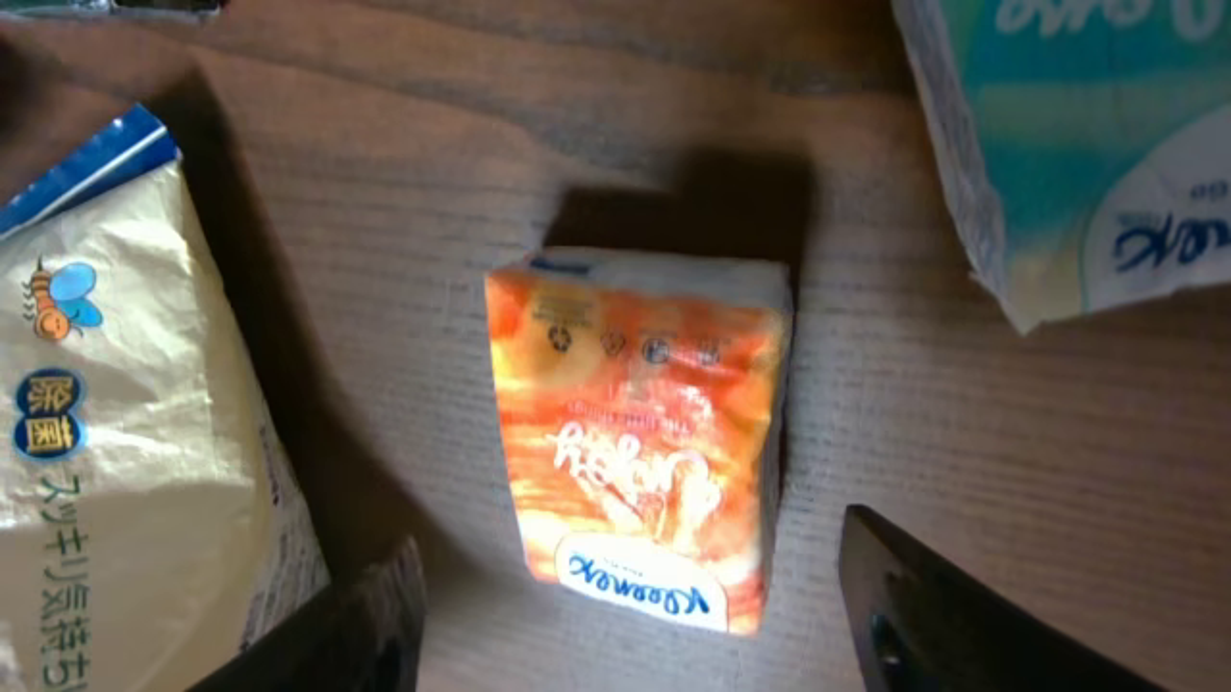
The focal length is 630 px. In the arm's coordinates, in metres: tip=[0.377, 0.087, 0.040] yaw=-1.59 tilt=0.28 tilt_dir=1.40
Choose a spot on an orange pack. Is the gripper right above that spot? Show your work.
Orange pack: at (645, 443)
Spot straight below the gripper: (642, 490)
Offset right in the picture: about 0.000 m
Offset up in the picture: about 0.010 m
Picture right, in the arm's axes = (cos(yaw), sin(yaw)) = (cos(-1.59), sin(-1.59)) = (-0.019, -1.000)
Picture up, in the arm's axes = (-sin(yaw), cos(yaw)) = (1.000, -0.019)
Move = offset right * picture right + offset up * picture up = 0.000 * (-0.019, -1.000) + 0.010 * (1.000, -0.019) = (0.010, 0.000) m
Goal = tip + move = (0.377, 0.087) + (0.010, 0.000) = (0.387, 0.087) m
Length of the move = sqrt(0.010^2 + 0.000^2) = 0.010 m
Lined up (within 0.02 m)? 0.010 < 0.02, so yes
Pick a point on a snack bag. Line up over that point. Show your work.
Snack bag: at (116, 423)
Spot straight below the gripper: (642, 490)
Offset right in the picture: about -0.118 m
Offset up in the picture: about -0.001 m
Picture right, in the arm's axes = (cos(yaw), sin(yaw)) = (cos(-1.59), sin(-1.59)) = (-0.019, -1.000)
Picture up, in the arm's axes = (-sin(yaw), cos(yaw)) = (1.000, -0.019)
Move = offset right * picture right + offset up * picture up = -0.118 * (-0.019, -1.000) + (-0.001) * (1.000, -0.019) = (0.001, 0.118) m
Goal = tip + move = (0.377, 0.087) + (0.001, 0.118) = (0.378, 0.205) m
Length of the move = sqrt(0.001^2 + 0.118^2) = 0.118 m
Lined up to begin with (within 0.02 m)? 0.118 >= 0.02, so no
